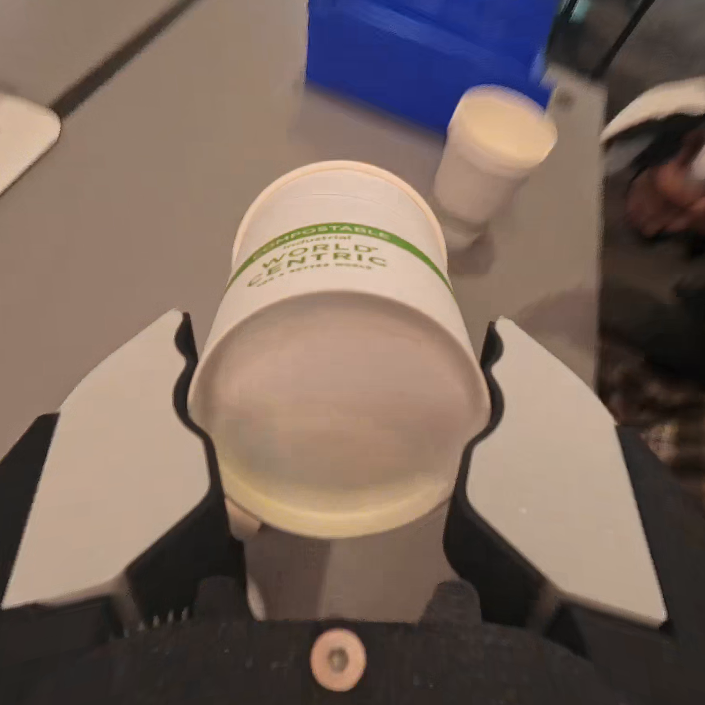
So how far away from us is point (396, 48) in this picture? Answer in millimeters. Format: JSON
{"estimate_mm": 487}
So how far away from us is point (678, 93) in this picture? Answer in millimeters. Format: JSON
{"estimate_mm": 305}
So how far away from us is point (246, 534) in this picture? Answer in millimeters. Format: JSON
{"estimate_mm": 303}
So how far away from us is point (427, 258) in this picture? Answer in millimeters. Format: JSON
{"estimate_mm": 108}
